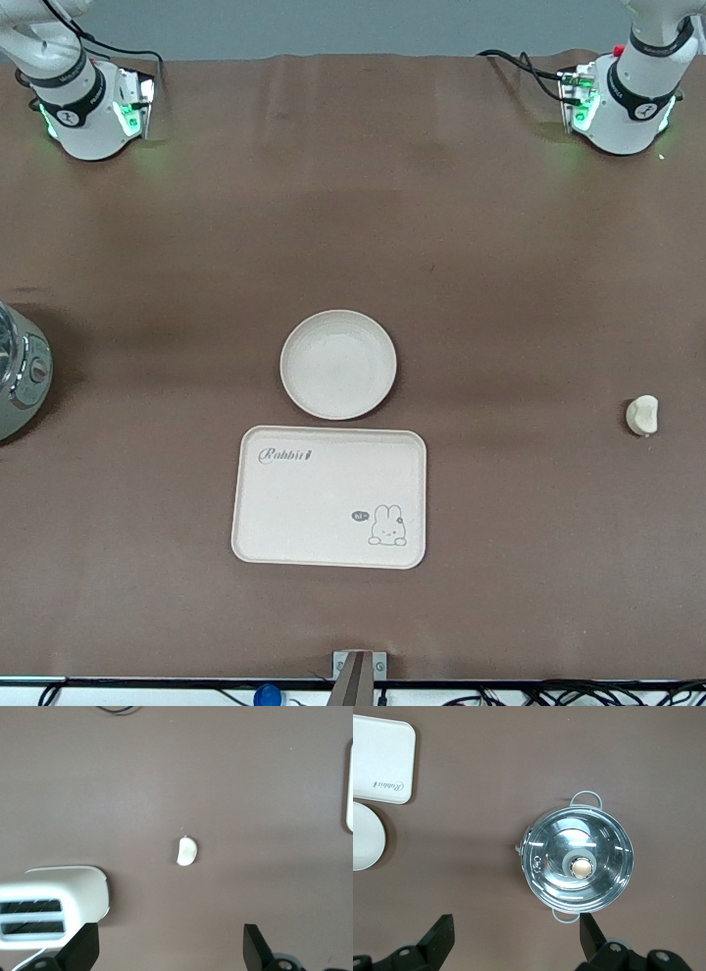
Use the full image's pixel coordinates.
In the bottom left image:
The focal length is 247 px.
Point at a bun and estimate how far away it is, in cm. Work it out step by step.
Position in the image: (186, 851)
Edge pixels: (185, 866), (189, 837)
Size in the image = sqrt((189 - 185)^2 + (866 - 837)^2) = 29 px
Real size ≈ 6.7 cm
Distance from the camera = focal length * real size / size in the image = 247 * 6.7 / 29 = 57.1 cm
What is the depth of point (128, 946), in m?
0.626
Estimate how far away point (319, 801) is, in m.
0.561
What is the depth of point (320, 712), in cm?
54.1
